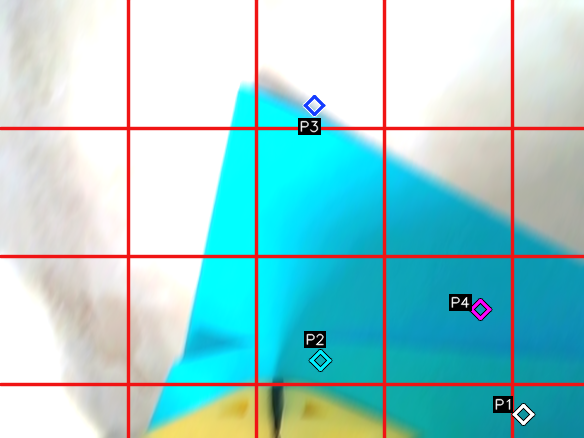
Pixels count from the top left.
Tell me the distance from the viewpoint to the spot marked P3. About 76 mm.
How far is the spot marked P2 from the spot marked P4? About 32 mm.
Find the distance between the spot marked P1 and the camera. About 61 mm.
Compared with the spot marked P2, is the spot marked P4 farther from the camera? No.
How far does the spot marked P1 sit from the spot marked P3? About 53 mm.
